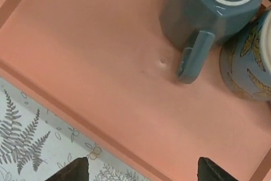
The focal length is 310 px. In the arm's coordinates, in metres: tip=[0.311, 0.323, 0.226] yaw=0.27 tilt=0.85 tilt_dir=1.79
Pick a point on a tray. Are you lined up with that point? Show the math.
Tray: pixel (89, 43)
Going straight down, the gripper lands at: (134, 138)
Error right in the picture: about -0.048 m
Error up in the picture: about 0.104 m
Picture right, in the arm's axes = (cos(yaw), sin(yaw)) = (cos(0.27), sin(0.27)) = (0.964, 0.267)
Picture up, in the arm's axes = (-sin(yaw), cos(yaw)) = (-0.267, 0.964)
Move = error right * picture right + error up * picture up = -0.048 * (0.964, 0.267) + 0.104 * (-0.267, 0.964) = (-0.074, 0.087) m
Target = tip + move = (0.311, 0.323) + (-0.074, 0.087) = (0.237, 0.410) m
Distance to move = sqrt((-0.074)^2 + 0.087^2) = 0.114 m
Lined up (within 0.02 m)? 0.114 >= 0.02, so no
